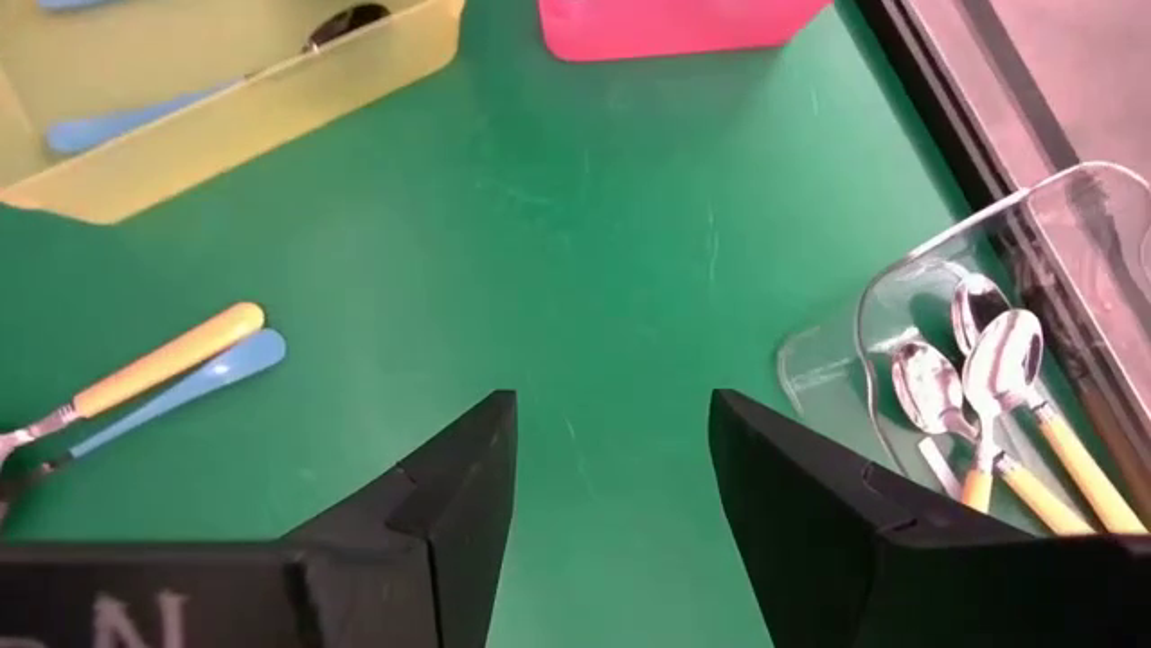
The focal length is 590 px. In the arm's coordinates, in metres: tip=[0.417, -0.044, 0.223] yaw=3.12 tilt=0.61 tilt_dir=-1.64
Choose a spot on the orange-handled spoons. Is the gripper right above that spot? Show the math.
Orange-handled spoons: pixel (984, 459)
Going straight down, the gripper lands at: (577, 452)
Offset right in the picture ≈ 0.232 m
Offset up in the picture ≈ -0.004 m
Picture right, in the arm's axes = (cos(yaw), sin(yaw)) = (cos(3.12), sin(3.12)) = (-1.000, 0.022)
Picture up, in the arm's axes = (-sin(yaw), cos(yaw)) = (-0.022, -1.000)
Move = offset right · picture right + offset up · picture up = 0.232 · (-1.000, 0.022) + (-0.004) · (-0.022, -1.000) = (-0.232, 0.009) m
Goal = tip + move = (0.417, -0.044) + (-0.232, 0.009) = (0.185, -0.035) m
Length of the move = √((-0.232)² + 0.009²) = 0.232 m
Lined up (within 0.02 m)? 0.232 ≥ 0.02, so no
